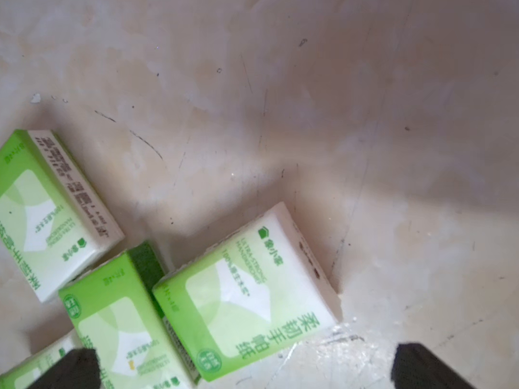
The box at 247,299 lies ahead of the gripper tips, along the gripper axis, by 4.4 cm.
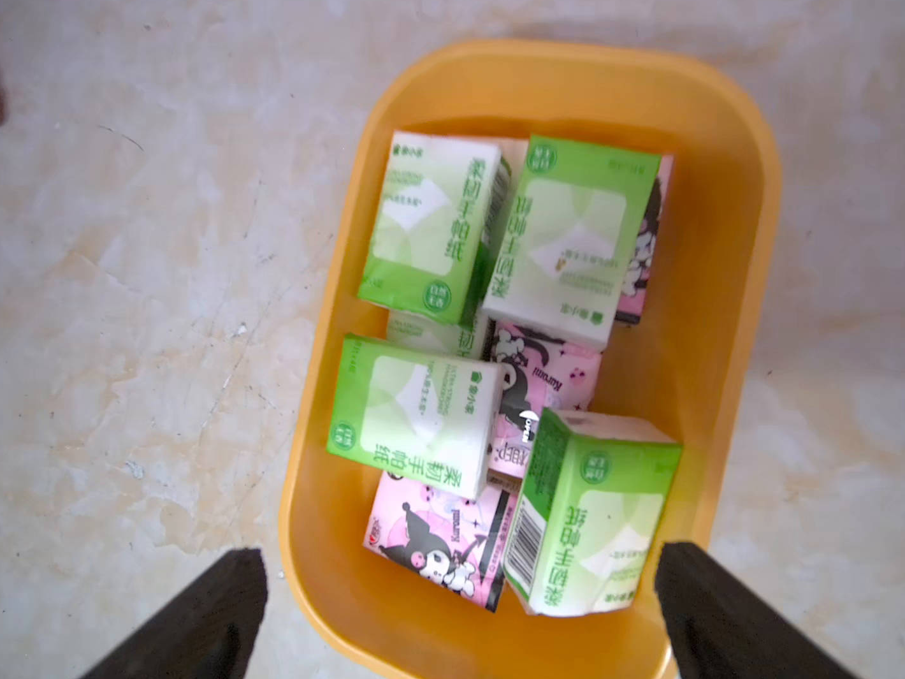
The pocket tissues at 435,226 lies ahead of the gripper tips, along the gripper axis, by 12.1 cm.
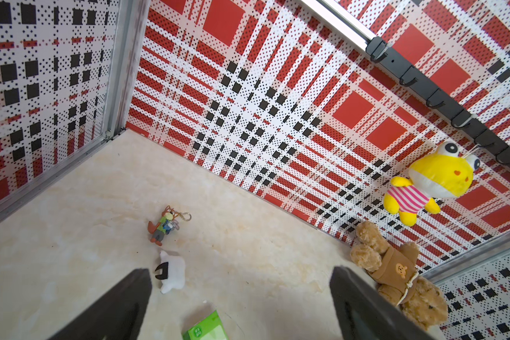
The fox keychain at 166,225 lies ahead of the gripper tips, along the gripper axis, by 23.3 cm.
